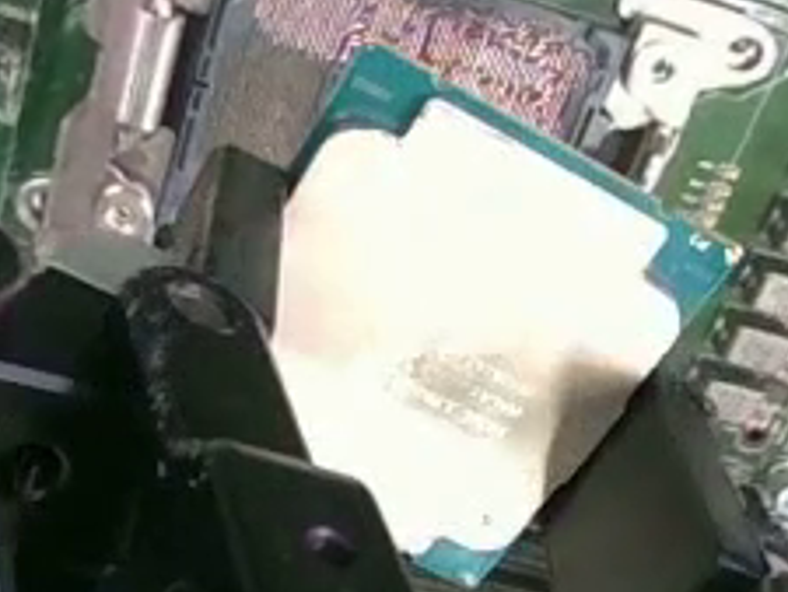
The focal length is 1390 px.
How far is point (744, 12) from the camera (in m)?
0.203
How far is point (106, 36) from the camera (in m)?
0.201
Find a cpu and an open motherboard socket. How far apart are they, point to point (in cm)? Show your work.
Cpu: at (471, 345), depth ~ 14.7 cm
Open motherboard socket: at (443, 33), depth ~ 20.2 cm
Offset across the image ~ 4.8 cm
Depth offset = 20.2 - 14.7 = 5.5 cm
Distance = sqrt(offset across the image**2 + depth offset**2) = sqrt(4.8**2 + 5.5**2) = 7.3 cm
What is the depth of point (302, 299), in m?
0.143
